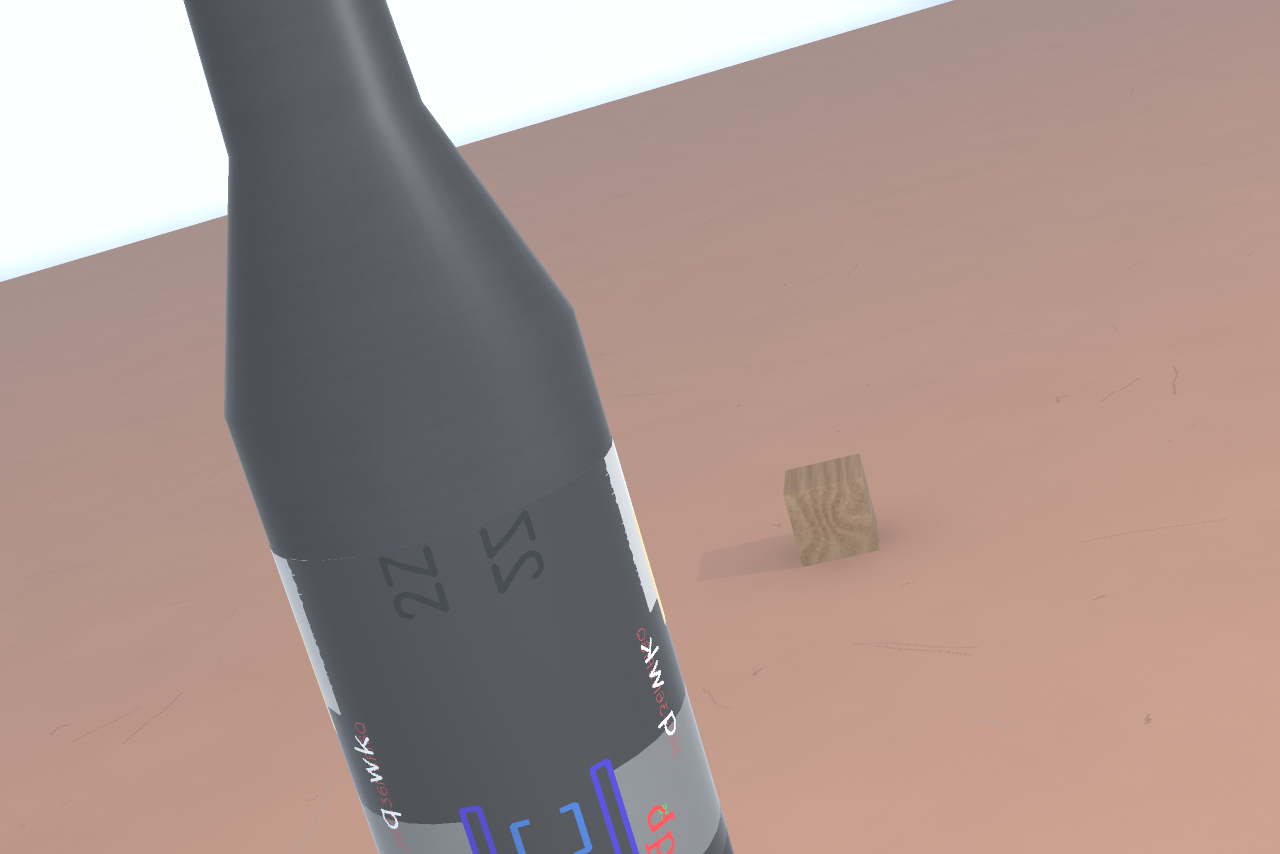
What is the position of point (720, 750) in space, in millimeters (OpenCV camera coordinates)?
(20, 82, 412)

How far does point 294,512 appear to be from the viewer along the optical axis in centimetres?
25.2

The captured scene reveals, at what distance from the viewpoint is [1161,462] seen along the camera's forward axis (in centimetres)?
52.1

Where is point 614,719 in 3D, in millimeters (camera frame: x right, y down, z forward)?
(-4, 47, 261)

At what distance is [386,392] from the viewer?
0.789ft

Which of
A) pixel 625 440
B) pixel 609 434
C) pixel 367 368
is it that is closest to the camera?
pixel 367 368

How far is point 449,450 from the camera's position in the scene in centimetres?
24.4

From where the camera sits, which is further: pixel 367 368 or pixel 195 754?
pixel 195 754

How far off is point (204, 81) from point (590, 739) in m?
3.376

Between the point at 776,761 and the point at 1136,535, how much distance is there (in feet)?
0.463

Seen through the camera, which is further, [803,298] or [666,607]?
[803,298]

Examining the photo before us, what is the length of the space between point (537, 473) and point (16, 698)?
439 mm

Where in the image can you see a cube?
[831,510]

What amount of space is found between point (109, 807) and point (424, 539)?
11.42 inches

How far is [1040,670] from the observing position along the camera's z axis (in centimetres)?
40.6

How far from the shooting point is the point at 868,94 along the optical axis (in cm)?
203.3

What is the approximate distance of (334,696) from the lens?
0.265 meters

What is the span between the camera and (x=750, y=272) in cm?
105.8
